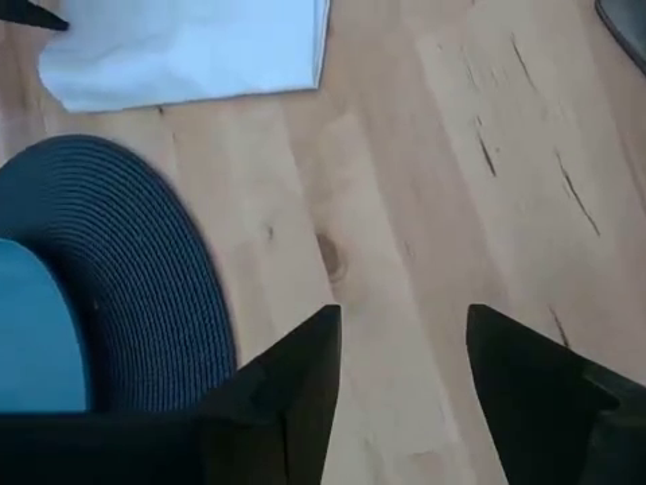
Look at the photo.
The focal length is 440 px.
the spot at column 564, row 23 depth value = 18.4 cm.
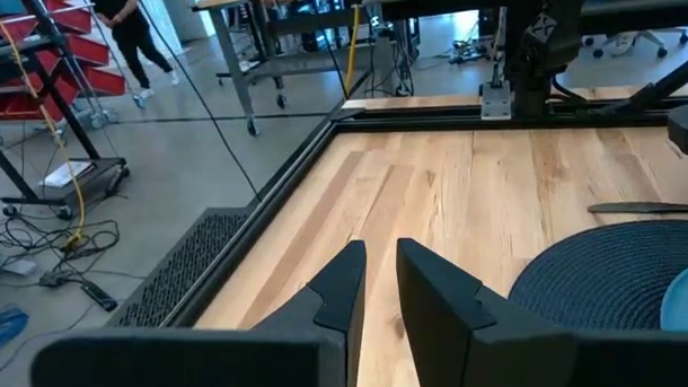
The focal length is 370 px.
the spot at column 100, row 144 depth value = 338.1 cm.
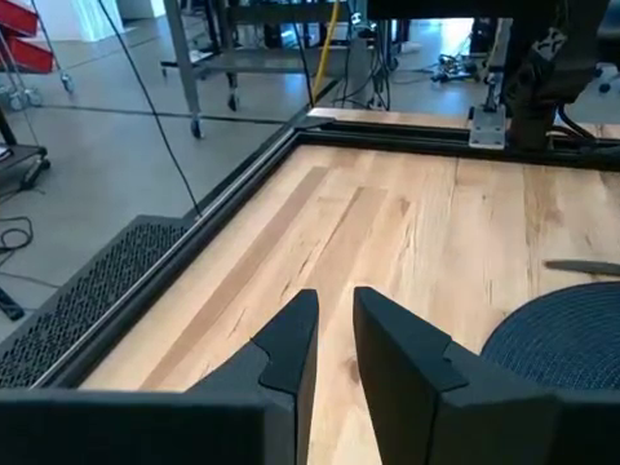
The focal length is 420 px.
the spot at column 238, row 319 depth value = 41.5 cm.
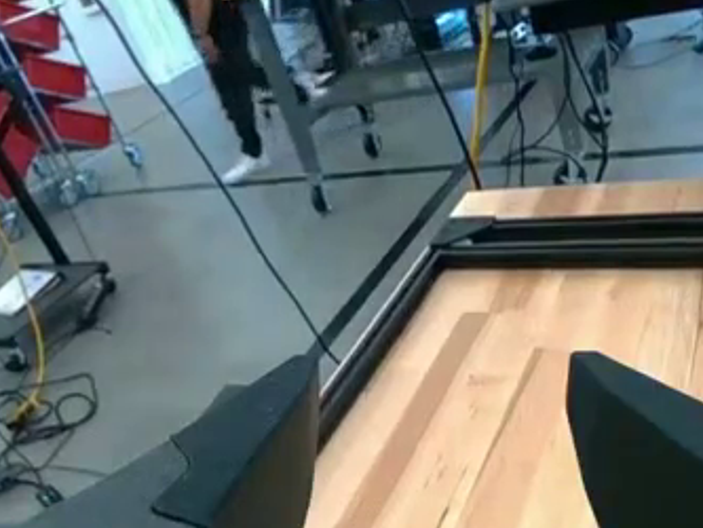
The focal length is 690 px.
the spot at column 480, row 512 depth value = 46.9 cm.
